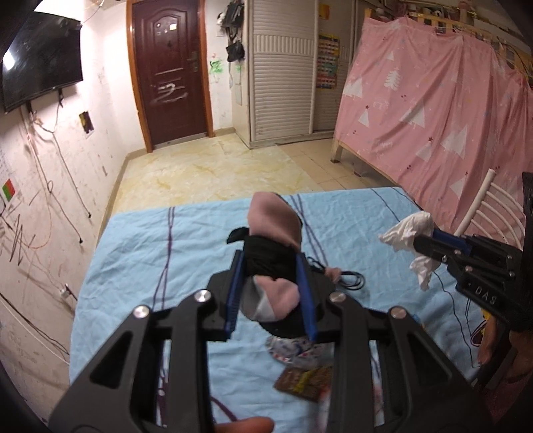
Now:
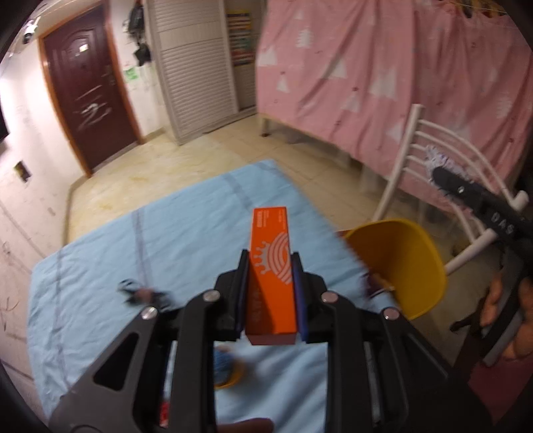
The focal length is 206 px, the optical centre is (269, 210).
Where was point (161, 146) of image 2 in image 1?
[231, 144]
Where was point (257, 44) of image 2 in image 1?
[343, 72]
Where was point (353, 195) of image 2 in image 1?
hidden
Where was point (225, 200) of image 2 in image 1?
[379, 210]
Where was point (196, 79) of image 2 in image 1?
[281, 90]
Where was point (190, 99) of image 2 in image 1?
[271, 107]
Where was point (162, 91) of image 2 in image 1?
[247, 92]
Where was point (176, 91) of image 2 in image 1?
[260, 96]
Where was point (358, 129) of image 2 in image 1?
[425, 177]
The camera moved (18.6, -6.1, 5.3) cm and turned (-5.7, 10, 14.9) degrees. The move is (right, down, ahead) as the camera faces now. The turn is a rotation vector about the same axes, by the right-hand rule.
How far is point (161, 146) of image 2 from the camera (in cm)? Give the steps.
In image 1: (231, 144)
Lens distortion: too large to triangulate
Depth by eye ≈ 198.5 cm
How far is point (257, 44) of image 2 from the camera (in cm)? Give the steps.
In image 1: (343, 72)
Lens distortion: too large to triangulate
Depth by eye ≈ 178.4 cm
